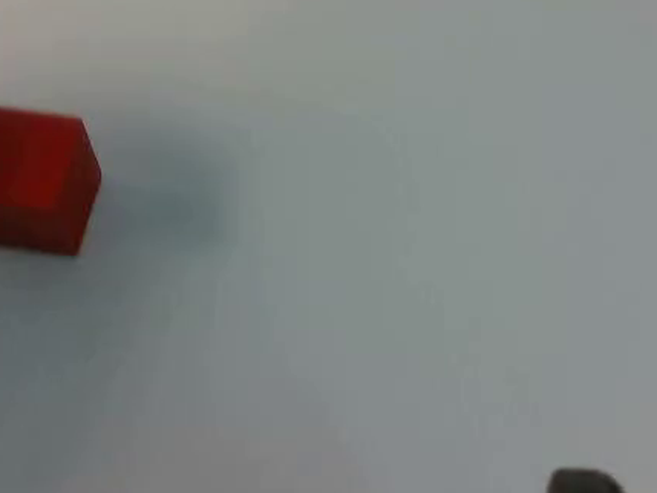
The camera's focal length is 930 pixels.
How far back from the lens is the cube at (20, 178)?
It's roughly 39.2 centimetres from the lens.
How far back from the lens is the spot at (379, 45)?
It's roughly 49.4 centimetres from the lens.
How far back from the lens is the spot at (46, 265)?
It's roughly 42.9 centimetres from the lens.
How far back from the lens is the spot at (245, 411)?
It's roughly 39.5 centimetres from the lens.
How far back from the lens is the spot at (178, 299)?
It's roughly 42.1 centimetres from the lens.
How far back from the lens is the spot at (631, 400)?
It's roughly 40.1 centimetres from the lens.
